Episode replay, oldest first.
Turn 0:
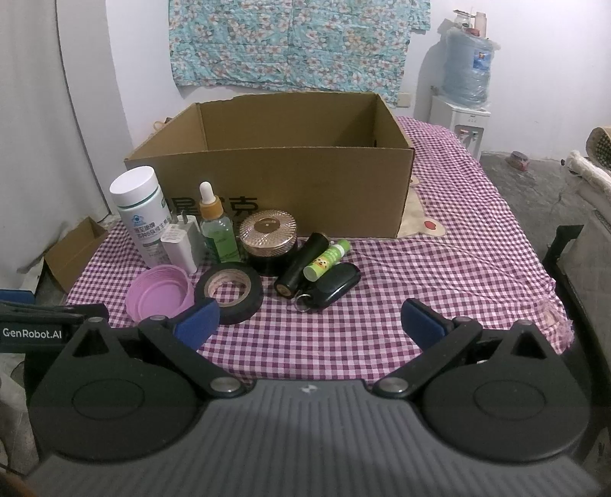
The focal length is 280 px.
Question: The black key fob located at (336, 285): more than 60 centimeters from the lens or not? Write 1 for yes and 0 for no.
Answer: 0

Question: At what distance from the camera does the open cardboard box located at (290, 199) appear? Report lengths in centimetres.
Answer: 31.3 centimeters

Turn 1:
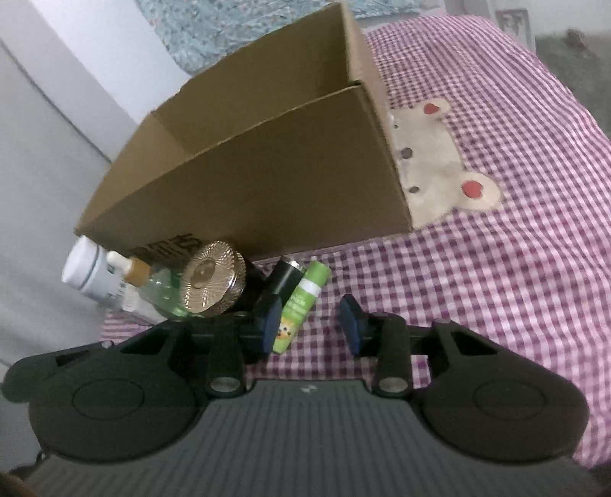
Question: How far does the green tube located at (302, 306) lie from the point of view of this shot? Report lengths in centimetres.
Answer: 18.1 centimeters

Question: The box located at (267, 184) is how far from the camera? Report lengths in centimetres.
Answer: 16.2 centimeters

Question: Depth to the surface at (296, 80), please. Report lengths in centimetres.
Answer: 32.2 centimeters

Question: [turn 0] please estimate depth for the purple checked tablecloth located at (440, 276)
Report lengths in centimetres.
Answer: 29.9 centimeters

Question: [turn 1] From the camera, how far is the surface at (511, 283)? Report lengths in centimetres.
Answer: 13.7 centimeters

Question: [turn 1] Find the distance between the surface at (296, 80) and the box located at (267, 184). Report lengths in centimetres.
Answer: 23.5 centimeters

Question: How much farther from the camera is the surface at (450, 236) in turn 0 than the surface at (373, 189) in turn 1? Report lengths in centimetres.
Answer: 19.0 centimeters

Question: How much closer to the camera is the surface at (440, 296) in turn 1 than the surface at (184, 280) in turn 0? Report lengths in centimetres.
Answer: 12.4 centimeters

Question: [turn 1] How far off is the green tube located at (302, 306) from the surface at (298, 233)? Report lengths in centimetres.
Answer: 5.4 centimeters

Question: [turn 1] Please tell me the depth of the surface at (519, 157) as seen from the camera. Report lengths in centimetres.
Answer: 17.7 centimeters

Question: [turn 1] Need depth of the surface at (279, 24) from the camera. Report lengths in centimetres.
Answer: 114.0 centimeters

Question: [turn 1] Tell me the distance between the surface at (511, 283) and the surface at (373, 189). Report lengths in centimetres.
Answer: 10.3 centimeters

